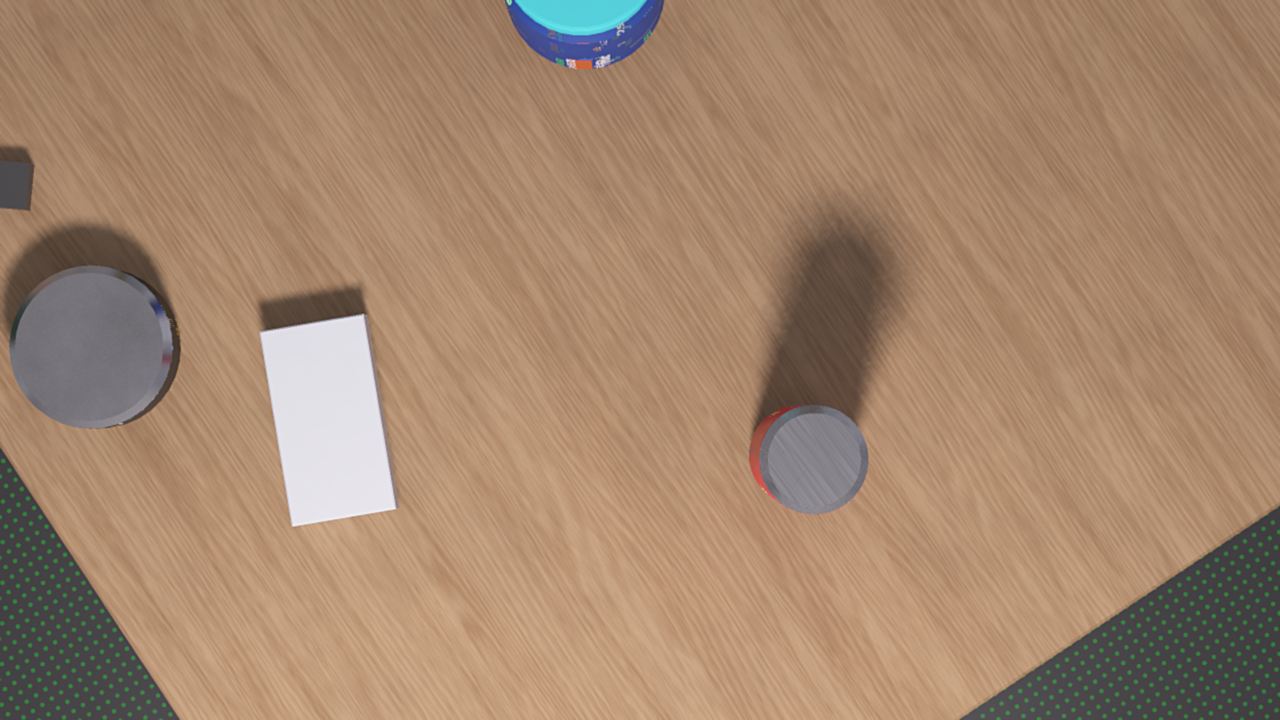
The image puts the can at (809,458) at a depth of 132 cm.
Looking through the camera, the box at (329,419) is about 144 cm away.
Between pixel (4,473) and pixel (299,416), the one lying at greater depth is pixel (4,473).
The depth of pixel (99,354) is 142 cm.
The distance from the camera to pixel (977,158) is 146 cm.
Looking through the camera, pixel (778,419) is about 133 cm away.
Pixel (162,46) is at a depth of 146 cm.
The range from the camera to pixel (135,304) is 143 cm.
